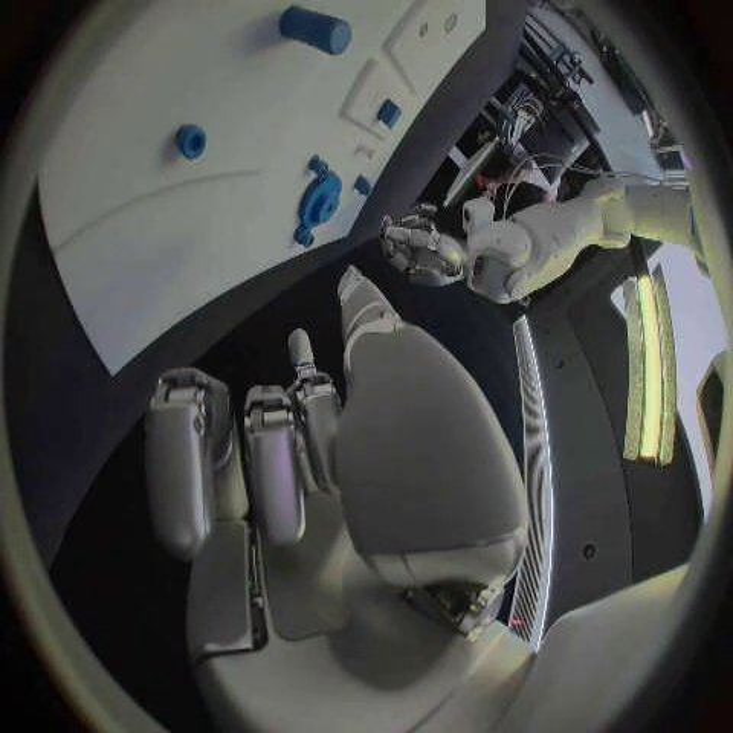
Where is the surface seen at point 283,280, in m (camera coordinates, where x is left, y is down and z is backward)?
(0.124, -0.110, -0.304)

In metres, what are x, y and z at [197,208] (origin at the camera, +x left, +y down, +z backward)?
(0.111, -0.086, -0.097)

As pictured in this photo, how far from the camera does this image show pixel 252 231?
16.4 centimetres

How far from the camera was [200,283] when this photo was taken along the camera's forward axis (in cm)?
14.5

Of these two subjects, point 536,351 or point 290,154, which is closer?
point 290,154

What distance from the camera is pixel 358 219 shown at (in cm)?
37.8

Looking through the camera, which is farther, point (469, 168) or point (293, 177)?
point (469, 168)

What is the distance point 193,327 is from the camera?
178mm

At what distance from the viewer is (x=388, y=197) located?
415 millimetres

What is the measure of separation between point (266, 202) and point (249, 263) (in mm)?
62

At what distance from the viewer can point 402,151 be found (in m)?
0.282

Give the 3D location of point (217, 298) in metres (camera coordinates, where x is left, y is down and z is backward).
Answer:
(0.159, -0.060, -0.191)

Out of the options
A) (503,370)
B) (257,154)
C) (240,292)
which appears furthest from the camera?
(503,370)

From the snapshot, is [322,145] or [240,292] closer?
[322,145]

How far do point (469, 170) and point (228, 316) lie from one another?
1.697 metres

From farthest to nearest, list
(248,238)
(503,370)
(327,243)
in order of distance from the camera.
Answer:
(503,370) > (327,243) > (248,238)

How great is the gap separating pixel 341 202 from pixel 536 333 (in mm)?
2602

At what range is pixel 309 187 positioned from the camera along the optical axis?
182mm

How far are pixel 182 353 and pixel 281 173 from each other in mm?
187

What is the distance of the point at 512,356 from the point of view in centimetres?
181.2

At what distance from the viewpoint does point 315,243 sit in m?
0.294

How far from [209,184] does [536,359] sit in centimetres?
250.3

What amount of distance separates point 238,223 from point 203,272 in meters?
0.046
